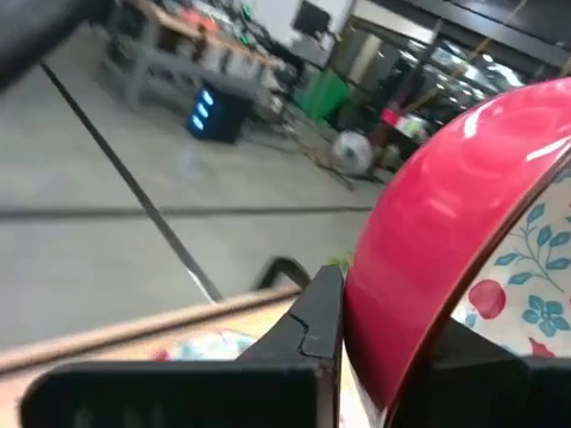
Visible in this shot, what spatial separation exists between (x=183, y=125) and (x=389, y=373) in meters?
3.94

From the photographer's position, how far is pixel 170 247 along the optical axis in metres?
2.16

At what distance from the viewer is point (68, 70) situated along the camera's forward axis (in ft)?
11.81

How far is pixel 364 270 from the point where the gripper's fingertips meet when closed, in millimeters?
27

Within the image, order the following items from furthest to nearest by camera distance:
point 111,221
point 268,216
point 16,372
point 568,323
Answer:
1. point 268,216
2. point 111,221
3. point 16,372
4. point 568,323

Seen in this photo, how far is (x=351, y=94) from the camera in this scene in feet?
16.59

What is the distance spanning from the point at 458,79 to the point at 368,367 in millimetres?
5053

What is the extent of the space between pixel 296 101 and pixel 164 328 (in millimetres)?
5046

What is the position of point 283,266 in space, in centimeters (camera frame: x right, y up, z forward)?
(-0.1, -9.6, 70.1)

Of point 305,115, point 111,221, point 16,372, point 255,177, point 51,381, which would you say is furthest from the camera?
point 305,115

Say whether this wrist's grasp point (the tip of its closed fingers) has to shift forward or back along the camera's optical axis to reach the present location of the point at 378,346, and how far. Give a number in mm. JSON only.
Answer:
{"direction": "back", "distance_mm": 38}

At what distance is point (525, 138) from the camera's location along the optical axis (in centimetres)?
6.2

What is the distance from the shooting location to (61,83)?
10.906 ft

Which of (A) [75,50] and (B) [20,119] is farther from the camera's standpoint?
(A) [75,50]

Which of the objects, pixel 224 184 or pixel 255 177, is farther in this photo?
pixel 255 177

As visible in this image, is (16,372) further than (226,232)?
No

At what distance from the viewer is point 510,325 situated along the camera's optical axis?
137 millimetres

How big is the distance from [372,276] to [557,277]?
0.10 metres

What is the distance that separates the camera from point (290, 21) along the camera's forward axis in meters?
4.32

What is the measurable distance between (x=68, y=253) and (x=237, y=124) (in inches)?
88.09

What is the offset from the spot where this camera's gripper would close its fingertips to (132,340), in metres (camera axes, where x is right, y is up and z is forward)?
(-0.171, -0.106, 0.288)

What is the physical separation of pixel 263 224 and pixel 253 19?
2.47 metres

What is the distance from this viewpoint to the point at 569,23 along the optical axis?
12.095ft

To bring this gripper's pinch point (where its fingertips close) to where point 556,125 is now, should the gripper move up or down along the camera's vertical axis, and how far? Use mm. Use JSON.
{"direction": "up", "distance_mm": 35}

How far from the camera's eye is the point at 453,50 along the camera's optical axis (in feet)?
14.42

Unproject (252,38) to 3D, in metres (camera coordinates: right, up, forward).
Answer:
(-0.319, 1.774, 3.943)

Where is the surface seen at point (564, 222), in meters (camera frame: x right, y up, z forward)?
(0.098, -0.003, 0.126)
